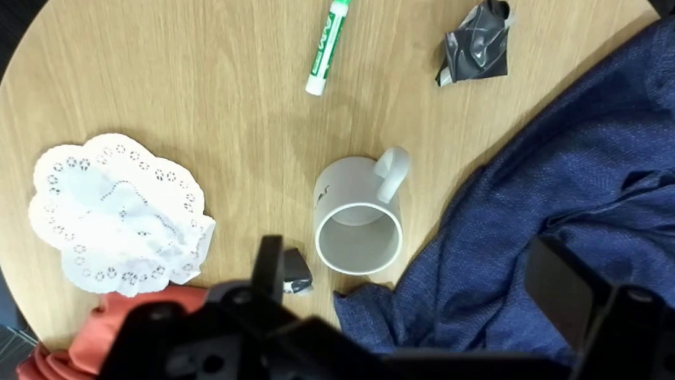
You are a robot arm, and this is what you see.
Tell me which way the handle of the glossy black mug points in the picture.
The mug is white or light grey rather than black, and its handle points towards the upper right.
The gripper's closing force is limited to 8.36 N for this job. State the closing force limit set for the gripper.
8.36 N
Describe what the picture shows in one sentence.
A robot gripper is over a round wooden table holding a light-coloured mug, a green and white marker, a lacy white doily, crumpled dark wrapping or tape, and blue and reddish cloths.
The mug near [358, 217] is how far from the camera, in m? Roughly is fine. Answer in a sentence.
The mug near [358, 217] is at a depth of 0.55 metres.
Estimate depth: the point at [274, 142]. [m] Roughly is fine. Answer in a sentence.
The distance from the camera to the point at [274, 142] is 0.51 metres.
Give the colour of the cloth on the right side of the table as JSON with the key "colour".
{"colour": "dark blue"}
